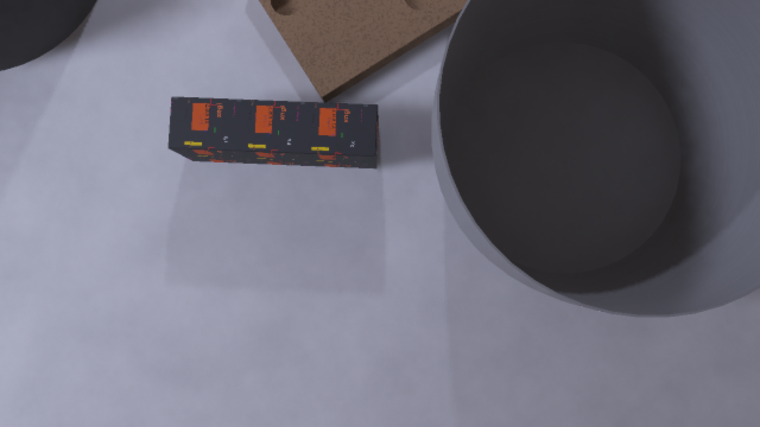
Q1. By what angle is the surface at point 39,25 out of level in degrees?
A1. 88

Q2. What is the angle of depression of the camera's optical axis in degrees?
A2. 86

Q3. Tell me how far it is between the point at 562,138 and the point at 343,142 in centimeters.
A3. 20.6

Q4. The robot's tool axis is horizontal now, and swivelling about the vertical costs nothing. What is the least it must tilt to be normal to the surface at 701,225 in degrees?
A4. 11

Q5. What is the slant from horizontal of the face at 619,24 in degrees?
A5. 78

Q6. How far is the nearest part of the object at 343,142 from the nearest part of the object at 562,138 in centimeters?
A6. 4.5

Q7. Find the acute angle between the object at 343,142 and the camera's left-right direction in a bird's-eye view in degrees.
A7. 2

